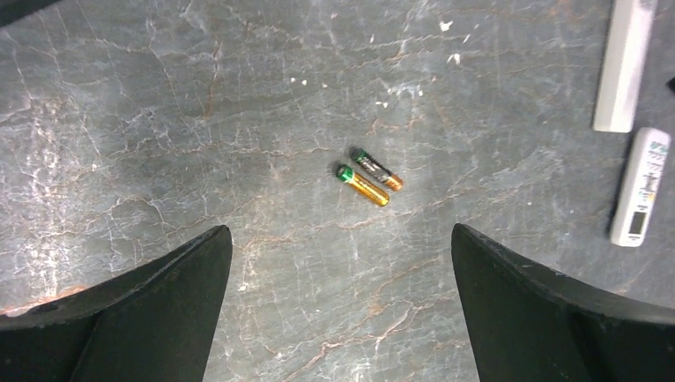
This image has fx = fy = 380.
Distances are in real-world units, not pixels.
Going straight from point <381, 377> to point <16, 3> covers 32.0 cm.
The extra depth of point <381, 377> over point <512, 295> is 21.2 cm.
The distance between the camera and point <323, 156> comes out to 24.7 cm.
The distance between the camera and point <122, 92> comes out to 19.0 cm.
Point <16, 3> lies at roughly 16.0 cm from the camera.
